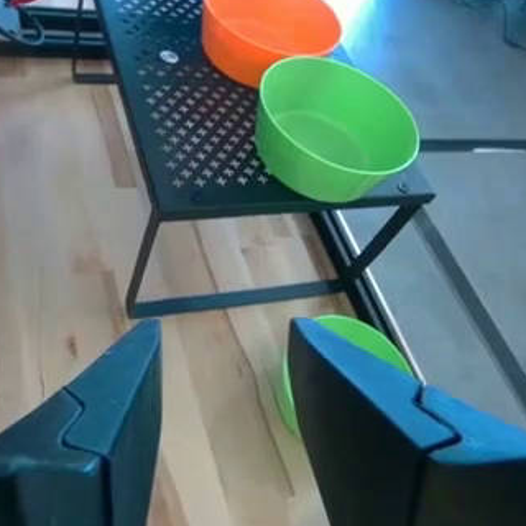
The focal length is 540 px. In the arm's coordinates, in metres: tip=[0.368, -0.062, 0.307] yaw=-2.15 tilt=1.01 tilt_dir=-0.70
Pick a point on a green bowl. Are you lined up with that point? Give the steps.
Green bowl: at (337, 133)
Going straight down, the gripper lands: below the picture
Error right in the picture ≈ 0.143 m
Error up in the picture ≈ 0.281 m
Picture right, in the arm's axes = (cos(yaw), sin(yaw)) = (cos(-2.15), sin(-2.15)) = (-0.547, -0.837)
Picture up, in the arm's axes = (-sin(yaw), cos(yaw)) = (0.837, -0.547)
Move = error right × picture right + error up × picture up = 0.143 × (-0.547, -0.837) + 0.281 × (0.837, -0.547) = (0.157, -0.273) m
Goal = tip + move = (0.368, -0.062) + (0.157, -0.273) = (0.525, -0.335) m
Distance to move = √(0.157² + (-0.273)²) = 0.315 m
Lined up (within 0.02 m)? 0.315 ≥ 0.02, so no
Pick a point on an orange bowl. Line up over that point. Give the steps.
Orange bowl: at (272, 22)
Going straight down, the gripper lands: below the picture
Error right in the picture ≈ 0.091 m
Error up in the picture ≈ 0.392 m
Picture right, in the arm's axes = (cos(yaw), sin(yaw)) = (cos(-2.15), sin(-2.15)) = (-0.547, -0.837)
Picture up, in the arm's axes = (-sin(yaw), cos(yaw)) = (0.837, -0.547)
Move = error right × picture right + error up × picture up = 0.091 × (-0.547, -0.837) + 0.392 × (0.837, -0.547) = (0.278, -0.291) m
Goal = tip + move = (0.368, -0.062) + (0.278, -0.291) = (0.646, -0.353) m
Distance to move = √(0.278² + (-0.291)²) = 0.402 m
Lined up before moving (within 0.02 m)? 0.402 ≥ 0.02, so no
